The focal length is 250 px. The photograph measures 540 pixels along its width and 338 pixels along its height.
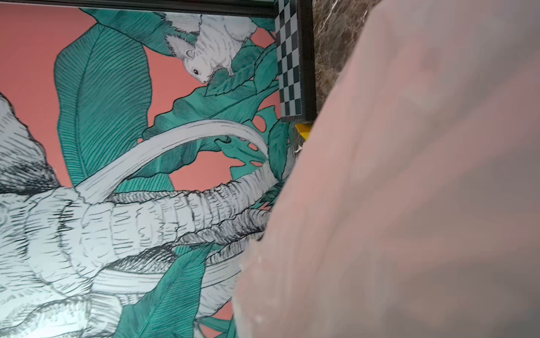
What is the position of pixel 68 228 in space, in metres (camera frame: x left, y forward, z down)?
(0.438, 0.558, 0.118)

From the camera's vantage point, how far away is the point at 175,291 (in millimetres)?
629

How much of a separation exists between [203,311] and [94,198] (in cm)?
36.3

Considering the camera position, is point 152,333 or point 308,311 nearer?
point 308,311

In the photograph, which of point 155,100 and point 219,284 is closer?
point 155,100

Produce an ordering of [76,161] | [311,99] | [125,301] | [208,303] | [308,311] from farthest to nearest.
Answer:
1. [208,303]
2. [125,301]
3. [76,161]
4. [311,99]
5. [308,311]

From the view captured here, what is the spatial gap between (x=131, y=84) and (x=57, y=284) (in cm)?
43.6

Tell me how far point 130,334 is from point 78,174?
0.36 m

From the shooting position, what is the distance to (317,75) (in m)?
0.50

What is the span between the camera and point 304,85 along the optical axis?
50.5cm

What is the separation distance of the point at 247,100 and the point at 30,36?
0.48m

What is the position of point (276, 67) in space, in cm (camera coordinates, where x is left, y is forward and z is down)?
(-1.9, 69.0, -26.7)

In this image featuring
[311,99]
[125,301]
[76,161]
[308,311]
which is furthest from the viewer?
[125,301]

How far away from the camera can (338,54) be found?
42.2cm

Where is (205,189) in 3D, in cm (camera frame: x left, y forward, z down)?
(16.2, 64.2, 4.8)

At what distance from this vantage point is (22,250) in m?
0.53

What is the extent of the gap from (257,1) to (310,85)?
1.023 feet

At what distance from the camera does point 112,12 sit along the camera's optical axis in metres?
0.58

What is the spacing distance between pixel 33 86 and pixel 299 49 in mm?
571

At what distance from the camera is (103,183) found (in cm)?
57.5

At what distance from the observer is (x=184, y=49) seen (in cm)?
62.3

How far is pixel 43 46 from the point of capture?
0.54 metres
